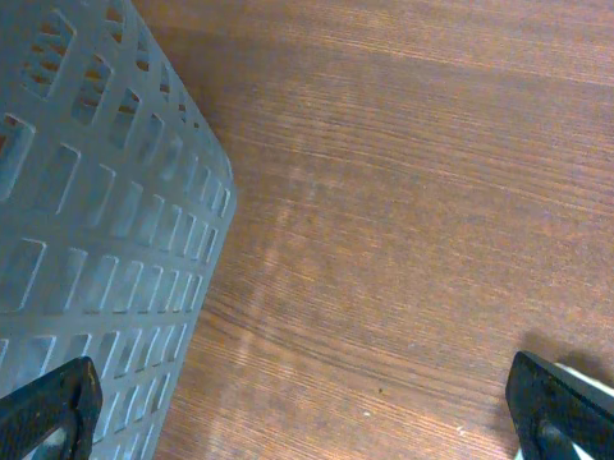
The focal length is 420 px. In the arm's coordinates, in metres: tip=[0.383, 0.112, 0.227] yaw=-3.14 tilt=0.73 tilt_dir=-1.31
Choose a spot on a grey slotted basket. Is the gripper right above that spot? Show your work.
Grey slotted basket: pixel (65, 185)
Going straight down, the gripper lands at: (373, 349)
Offset right in the picture ≈ -0.100 m
Offset up in the picture ≈ 0.064 m
Picture right, in the arm's axes = (cos(yaw), sin(yaw)) = (cos(-3.14), sin(-3.14)) = (-1.000, -0.002)
Picture up, in the arm's axes = (-sin(yaw), cos(yaw)) = (0.002, -1.000)
Move = offset right × picture right + offset up × picture up = -0.100 × (-1.000, -0.002) + 0.064 × (0.002, -1.000) = (0.100, -0.064) m
New position = tip + move = (0.383, 0.112) + (0.100, -0.064) = (0.483, 0.048) m
Distance to move = √(0.100² + (-0.064)²) = 0.119 m
Lined up (within 0.02 m)? 0.119 ≥ 0.02, so no
